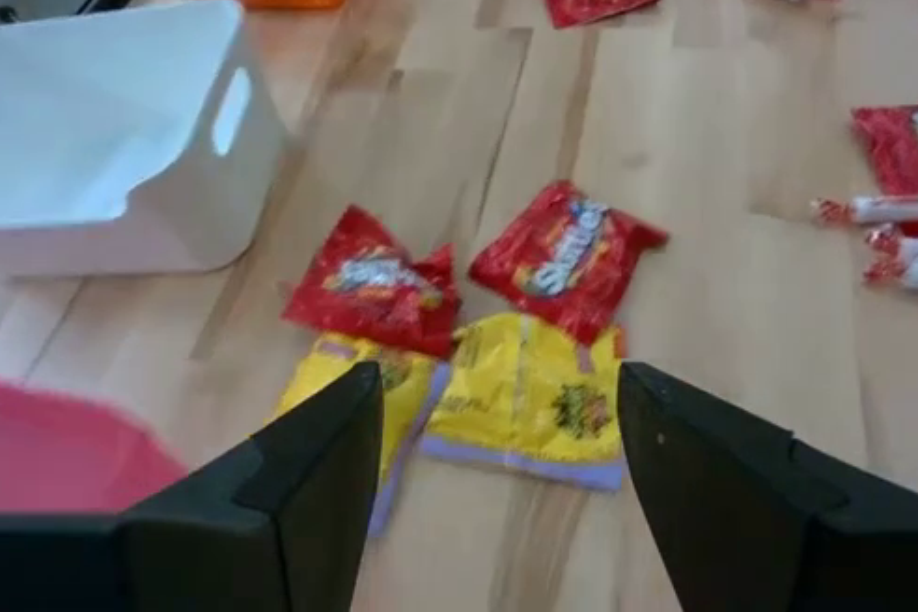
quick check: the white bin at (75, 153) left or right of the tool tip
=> left
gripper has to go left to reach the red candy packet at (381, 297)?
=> Yes
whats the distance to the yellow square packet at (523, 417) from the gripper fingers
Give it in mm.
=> 150
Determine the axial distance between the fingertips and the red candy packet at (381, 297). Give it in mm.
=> 169
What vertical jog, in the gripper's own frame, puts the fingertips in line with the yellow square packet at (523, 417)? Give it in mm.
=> down 84
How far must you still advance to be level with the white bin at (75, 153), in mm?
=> 312
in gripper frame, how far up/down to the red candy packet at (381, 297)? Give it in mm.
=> down 49
